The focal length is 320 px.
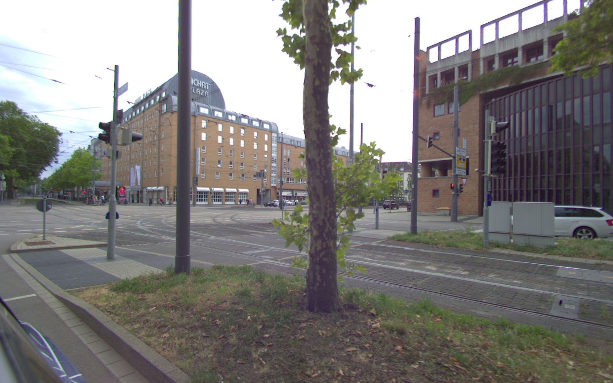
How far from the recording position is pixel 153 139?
2911 inches

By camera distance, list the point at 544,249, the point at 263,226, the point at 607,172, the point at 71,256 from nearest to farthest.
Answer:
the point at 71,256 → the point at 544,249 → the point at 263,226 → the point at 607,172

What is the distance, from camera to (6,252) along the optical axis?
26.8 ft

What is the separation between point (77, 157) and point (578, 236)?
8335 cm

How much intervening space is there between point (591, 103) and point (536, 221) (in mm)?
25647

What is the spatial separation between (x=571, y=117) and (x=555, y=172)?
4.30 m

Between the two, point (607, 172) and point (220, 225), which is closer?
point (220, 225)

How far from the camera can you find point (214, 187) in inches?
2926

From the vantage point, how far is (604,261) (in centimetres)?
826

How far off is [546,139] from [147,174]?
75.6 meters

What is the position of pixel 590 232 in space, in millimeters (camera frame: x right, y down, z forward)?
(11332, 1608, 12512)

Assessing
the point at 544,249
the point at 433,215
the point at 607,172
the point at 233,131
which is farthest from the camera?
the point at 233,131

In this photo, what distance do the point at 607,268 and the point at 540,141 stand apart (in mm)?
24470

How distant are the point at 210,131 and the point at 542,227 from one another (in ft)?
233

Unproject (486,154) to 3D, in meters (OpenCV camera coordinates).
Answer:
(6.19, -1.17, 10.69)

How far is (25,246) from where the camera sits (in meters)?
8.67

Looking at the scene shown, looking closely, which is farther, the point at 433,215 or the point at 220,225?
the point at 433,215

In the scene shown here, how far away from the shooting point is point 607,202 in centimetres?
2329

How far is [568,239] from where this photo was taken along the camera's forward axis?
38.8 ft

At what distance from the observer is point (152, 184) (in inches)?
2894

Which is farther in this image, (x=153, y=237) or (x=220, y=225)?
(x=220, y=225)

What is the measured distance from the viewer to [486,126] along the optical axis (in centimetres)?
1076

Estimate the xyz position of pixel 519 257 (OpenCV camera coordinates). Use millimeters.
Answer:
(6148, 1837, 8990)
